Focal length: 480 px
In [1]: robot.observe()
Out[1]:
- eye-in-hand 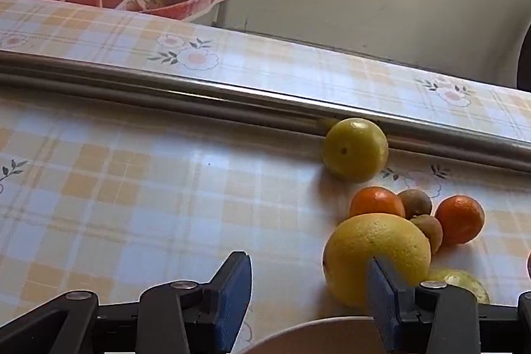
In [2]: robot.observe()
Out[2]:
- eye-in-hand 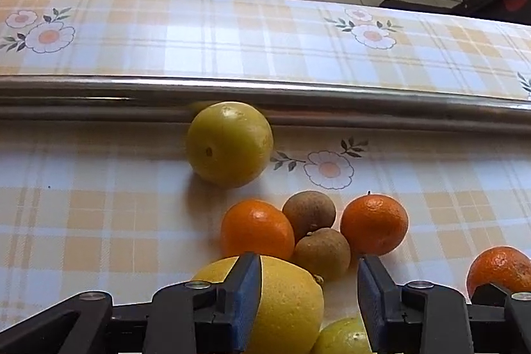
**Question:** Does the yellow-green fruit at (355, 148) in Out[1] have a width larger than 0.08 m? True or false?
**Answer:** false

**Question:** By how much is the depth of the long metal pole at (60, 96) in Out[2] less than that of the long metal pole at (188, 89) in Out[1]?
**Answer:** 0.096 m

